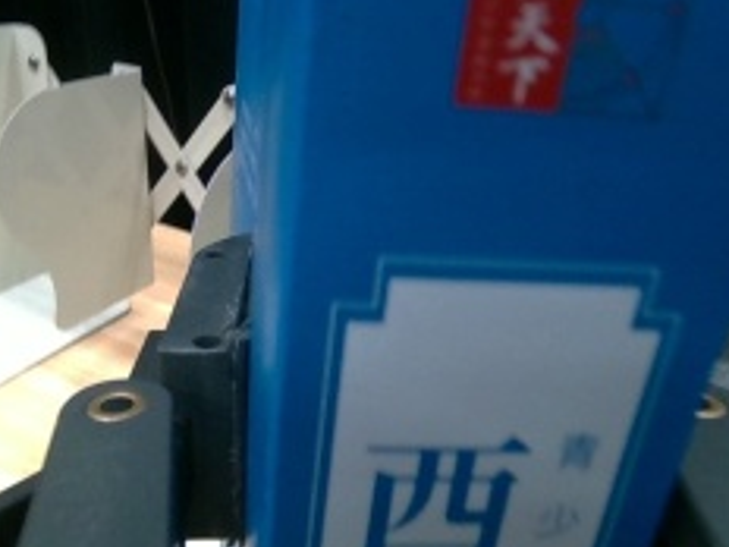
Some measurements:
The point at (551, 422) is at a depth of 0.057 meters.
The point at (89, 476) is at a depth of 0.061 meters.
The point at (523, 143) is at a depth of 0.045 meters.
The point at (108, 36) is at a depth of 1.369 meters.
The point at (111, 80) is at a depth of 0.347 meters.
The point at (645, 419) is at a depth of 0.057 meters.
